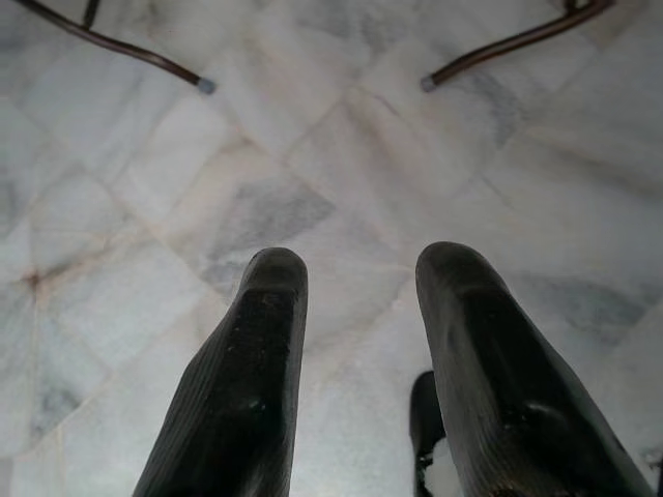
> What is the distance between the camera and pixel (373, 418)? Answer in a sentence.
From where the picture was taken, pixel (373, 418) is about 65.4 cm away.
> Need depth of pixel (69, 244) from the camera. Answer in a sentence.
Pixel (69, 244) sits 83.2 cm from the camera.
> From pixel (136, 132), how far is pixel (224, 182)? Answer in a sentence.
A string stretched from pixel (136, 132) to pixel (224, 182) would measure 23.4 cm.
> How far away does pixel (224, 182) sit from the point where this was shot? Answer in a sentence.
Pixel (224, 182) has a depth from the camera of 79.7 cm.
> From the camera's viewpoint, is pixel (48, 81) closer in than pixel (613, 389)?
No
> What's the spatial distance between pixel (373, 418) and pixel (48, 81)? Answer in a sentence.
The straight-line distance between pixel (373, 418) and pixel (48, 81) is 95.7 cm.
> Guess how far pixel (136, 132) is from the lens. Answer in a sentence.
In camera coordinates, pixel (136, 132) has a depth of 86.4 cm.
